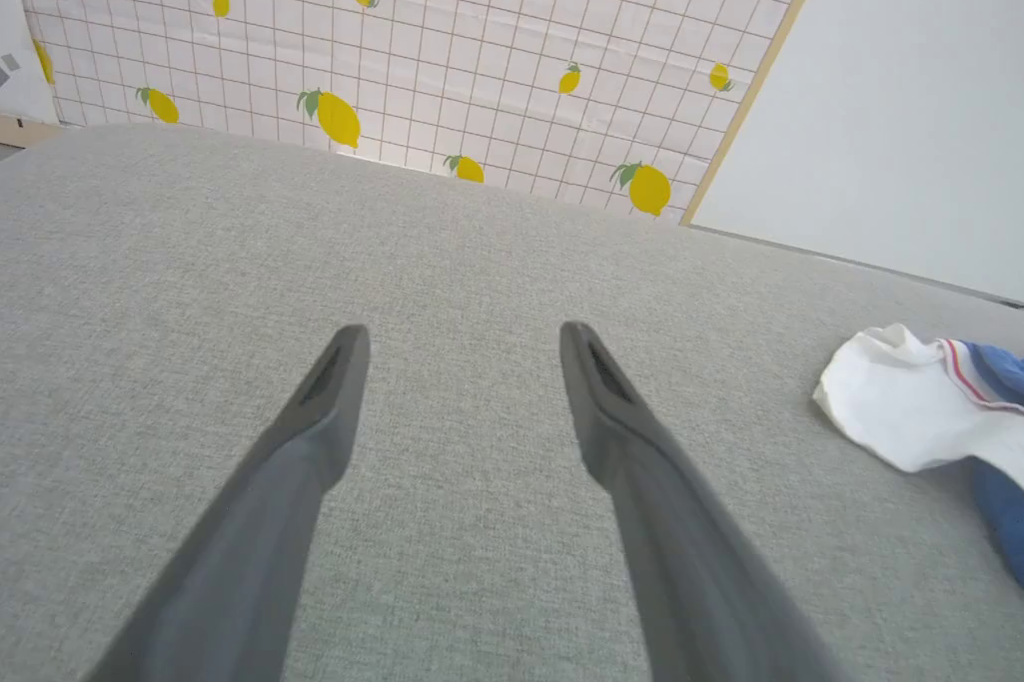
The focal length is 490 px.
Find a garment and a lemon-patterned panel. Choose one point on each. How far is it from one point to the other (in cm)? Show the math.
Garment: at (935, 421), depth ≈ 24.9 cm
Lemon-patterned panel: at (407, 63), depth ≈ 82.0 cm
Difference across the image ≈ 57.2 cm
Depth difference = 82.0 - 24.9 = 57.1 cm
Straight-line distance = √(difference across the image² + depth difference²) = √(57.2² + 57.1²) = 80.8 cm
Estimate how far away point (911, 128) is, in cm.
94.3
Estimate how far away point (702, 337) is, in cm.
27.6
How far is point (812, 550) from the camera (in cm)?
18.3
